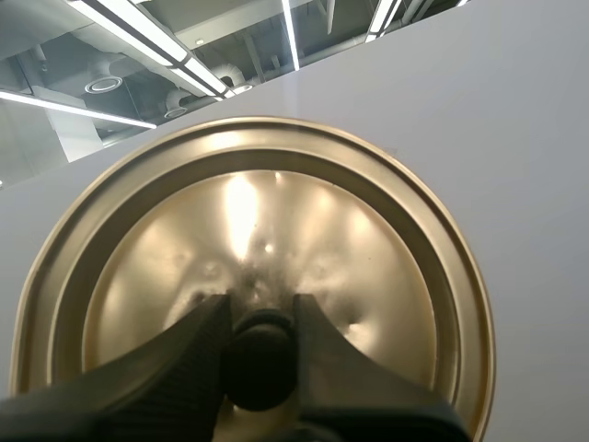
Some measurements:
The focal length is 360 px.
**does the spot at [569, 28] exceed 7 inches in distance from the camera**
Yes

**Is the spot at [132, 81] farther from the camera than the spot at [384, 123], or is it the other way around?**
The spot at [132, 81]

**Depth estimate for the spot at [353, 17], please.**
81.2 inches

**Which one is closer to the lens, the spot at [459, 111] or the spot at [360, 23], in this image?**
The spot at [459, 111]

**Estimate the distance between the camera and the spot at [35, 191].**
13.9 inches

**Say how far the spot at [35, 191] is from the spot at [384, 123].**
13.8 inches

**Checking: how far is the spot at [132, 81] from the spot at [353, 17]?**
50.8 inches

